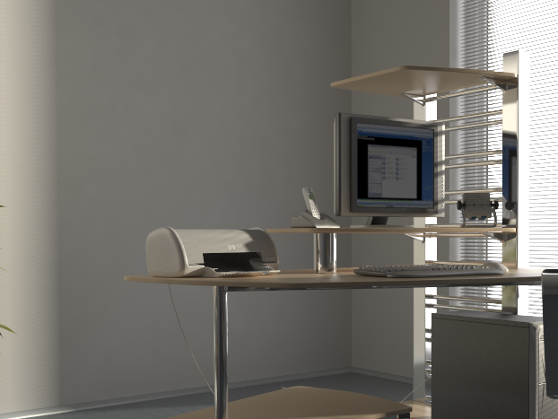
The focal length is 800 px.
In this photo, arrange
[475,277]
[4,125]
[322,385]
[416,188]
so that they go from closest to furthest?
[475,277]
[416,188]
[4,125]
[322,385]

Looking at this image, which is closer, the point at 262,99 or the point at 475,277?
the point at 475,277

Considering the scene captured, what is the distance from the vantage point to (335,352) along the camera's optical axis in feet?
16.3

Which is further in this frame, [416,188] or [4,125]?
[4,125]

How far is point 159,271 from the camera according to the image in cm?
253

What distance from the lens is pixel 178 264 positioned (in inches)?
97.1

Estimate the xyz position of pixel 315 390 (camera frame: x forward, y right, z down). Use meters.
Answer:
(2.95, 0.14, 0.68)

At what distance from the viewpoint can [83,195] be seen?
3986 mm

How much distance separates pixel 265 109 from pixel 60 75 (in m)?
1.25

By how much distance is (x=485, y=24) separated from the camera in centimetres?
449

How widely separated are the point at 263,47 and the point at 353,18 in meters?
0.74

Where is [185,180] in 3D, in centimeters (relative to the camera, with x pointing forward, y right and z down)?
(435, -51, -16)

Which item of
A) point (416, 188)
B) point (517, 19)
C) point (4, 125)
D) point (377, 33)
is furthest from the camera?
point (377, 33)

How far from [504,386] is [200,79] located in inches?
96.1

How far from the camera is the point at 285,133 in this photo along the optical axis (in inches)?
188

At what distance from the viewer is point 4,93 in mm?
3768

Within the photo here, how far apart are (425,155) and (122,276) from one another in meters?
1.78

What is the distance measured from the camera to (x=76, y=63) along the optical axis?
3.99 metres

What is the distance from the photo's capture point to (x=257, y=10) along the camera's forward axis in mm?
4676

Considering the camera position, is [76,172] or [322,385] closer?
[76,172]

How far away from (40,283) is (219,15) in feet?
5.89

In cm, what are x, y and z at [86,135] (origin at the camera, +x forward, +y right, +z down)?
(401, -97, -37)

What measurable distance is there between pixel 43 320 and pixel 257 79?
6.04 ft
